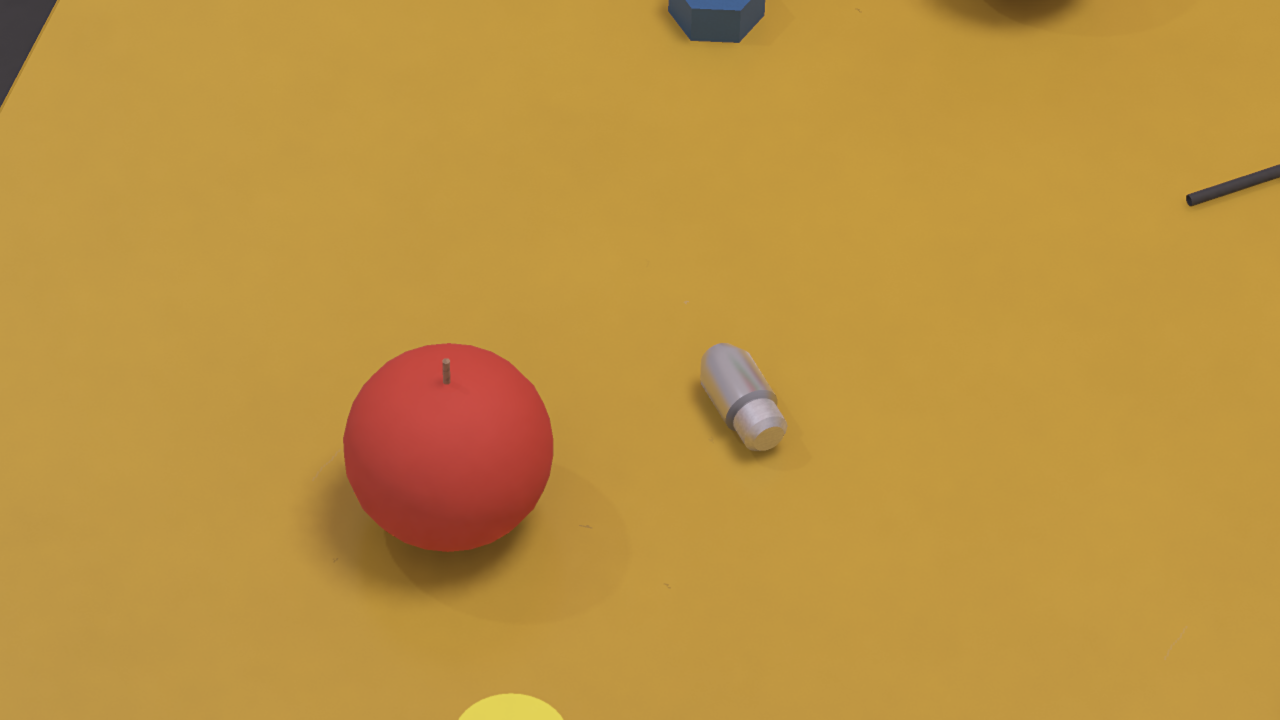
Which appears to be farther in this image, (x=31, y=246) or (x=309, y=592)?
(x=31, y=246)

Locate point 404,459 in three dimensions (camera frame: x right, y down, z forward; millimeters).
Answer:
(-77, 33, 1361)

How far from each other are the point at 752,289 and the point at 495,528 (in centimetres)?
16.5

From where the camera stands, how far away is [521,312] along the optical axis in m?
1.48

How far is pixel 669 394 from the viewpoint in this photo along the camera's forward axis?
1.46 m

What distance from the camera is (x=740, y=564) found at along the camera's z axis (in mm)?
1403

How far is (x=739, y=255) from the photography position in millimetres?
1502

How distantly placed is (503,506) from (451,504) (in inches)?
0.72

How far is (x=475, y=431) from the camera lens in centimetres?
136.2

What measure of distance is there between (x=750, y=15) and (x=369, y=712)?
1.161 feet

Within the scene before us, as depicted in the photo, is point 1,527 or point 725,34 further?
point 725,34

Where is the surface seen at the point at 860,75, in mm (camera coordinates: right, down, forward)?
(83, -108, 1567)

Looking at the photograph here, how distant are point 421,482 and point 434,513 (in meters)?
0.01

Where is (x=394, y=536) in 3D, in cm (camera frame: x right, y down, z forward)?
(-8.2, 5.9, 139.3)

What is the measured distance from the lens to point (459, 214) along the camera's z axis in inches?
59.60

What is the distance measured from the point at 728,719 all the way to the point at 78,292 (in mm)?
298

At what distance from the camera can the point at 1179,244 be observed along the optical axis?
1510 millimetres

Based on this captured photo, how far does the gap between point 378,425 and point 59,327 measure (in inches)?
6.39

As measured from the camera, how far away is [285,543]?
4.614 ft

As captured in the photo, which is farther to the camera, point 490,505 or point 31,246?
point 31,246

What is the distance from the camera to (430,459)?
4.460 ft
